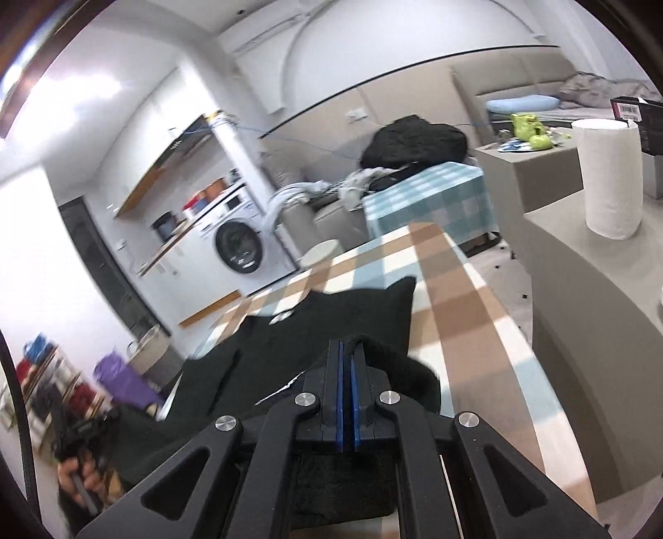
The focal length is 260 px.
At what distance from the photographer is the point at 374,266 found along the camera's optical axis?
0.50m

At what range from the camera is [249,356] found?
17.05 inches

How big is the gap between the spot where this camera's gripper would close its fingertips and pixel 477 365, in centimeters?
16.9

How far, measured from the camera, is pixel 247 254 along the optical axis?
2.20m

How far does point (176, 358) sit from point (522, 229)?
199.5 cm

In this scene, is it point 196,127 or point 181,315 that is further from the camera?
point 181,315

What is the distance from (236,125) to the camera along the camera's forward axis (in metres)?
1.78

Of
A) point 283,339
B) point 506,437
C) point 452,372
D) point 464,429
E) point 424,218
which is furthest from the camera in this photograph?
point 424,218

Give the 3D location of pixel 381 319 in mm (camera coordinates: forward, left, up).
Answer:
(338, -54, -49)

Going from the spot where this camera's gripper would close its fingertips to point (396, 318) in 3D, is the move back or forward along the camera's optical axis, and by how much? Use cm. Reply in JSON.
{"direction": "forward", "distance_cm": 19.4}

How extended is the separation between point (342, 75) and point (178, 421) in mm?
2814

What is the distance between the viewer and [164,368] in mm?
1315

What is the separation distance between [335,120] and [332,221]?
1222mm

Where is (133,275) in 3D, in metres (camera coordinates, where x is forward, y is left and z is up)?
(2.338, 2.553, 0.101)

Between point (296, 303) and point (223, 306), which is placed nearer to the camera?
point (296, 303)

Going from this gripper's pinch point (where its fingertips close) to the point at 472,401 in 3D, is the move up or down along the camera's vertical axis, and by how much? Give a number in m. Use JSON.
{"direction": "down", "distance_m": 0.071}

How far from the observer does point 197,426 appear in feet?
1.01

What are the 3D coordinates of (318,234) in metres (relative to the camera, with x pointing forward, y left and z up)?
(1.881, 0.173, 0.367)

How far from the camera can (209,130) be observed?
1.93 metres

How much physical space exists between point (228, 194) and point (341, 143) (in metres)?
1.20

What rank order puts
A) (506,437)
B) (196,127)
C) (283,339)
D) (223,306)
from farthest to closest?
(223,306), (196,127), (283,339), (506,437)

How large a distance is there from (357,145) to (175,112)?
1.87 meters

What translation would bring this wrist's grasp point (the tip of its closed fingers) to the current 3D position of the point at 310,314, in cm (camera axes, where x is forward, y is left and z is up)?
(32.0, 5.5, -2.0)

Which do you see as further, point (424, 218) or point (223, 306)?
point (223, 306)

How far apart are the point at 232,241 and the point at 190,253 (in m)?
0.56

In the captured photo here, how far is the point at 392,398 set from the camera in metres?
0.08

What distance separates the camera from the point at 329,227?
1806 mm
